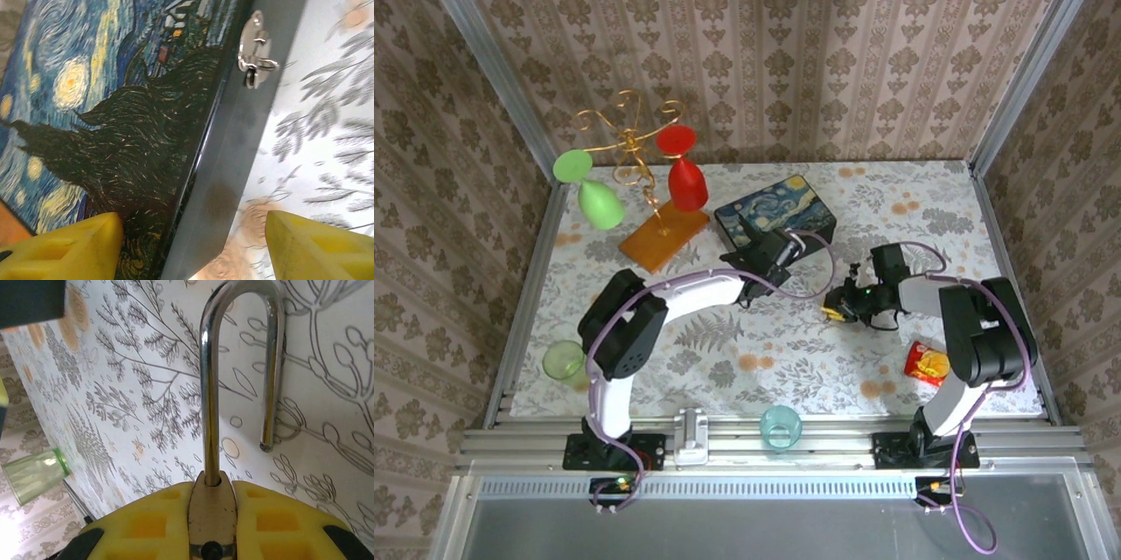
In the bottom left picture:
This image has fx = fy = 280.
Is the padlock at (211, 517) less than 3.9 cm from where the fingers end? yes
